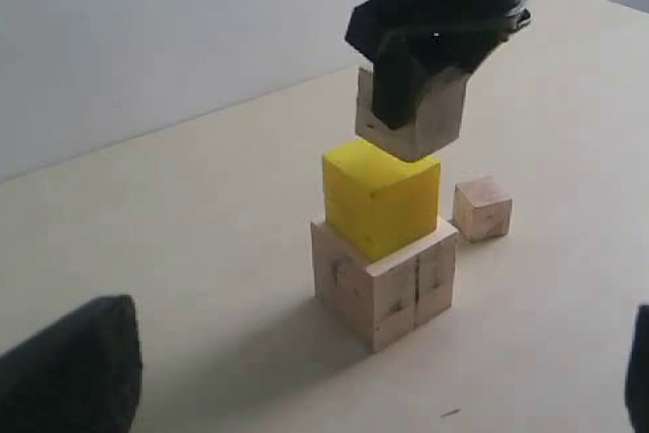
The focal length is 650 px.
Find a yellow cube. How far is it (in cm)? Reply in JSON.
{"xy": [382, 197], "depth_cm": 42.5}
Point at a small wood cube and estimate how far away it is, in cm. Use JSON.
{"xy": [481, 203], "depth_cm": 57.1}
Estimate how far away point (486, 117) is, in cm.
77.0
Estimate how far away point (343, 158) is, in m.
0.45
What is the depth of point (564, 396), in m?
0.45
